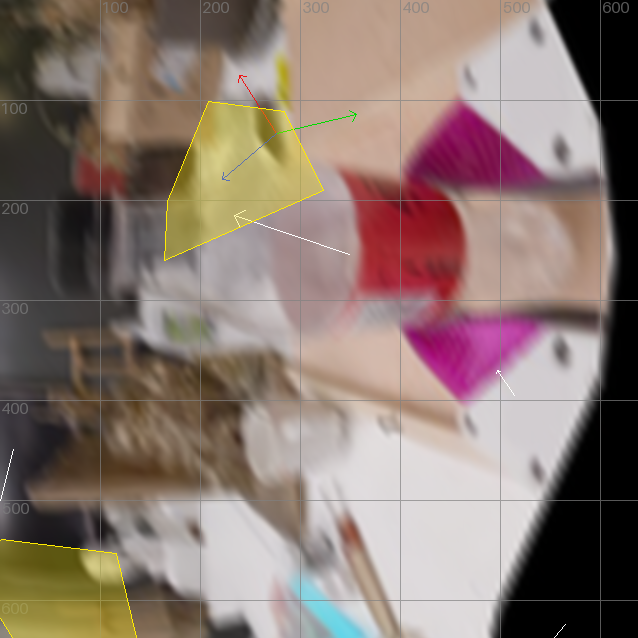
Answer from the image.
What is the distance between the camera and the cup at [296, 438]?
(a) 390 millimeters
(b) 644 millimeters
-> a
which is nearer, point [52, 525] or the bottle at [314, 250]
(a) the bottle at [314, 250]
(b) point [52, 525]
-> a
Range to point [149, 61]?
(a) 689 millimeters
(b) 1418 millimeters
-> a
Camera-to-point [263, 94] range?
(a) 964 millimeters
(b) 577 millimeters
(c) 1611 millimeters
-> b
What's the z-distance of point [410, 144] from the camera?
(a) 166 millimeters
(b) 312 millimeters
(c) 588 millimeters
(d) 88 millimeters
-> b
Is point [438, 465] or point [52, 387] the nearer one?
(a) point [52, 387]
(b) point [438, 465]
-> b
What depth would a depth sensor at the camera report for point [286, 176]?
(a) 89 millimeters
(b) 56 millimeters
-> a
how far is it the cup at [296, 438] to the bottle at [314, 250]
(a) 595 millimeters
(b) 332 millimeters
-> b
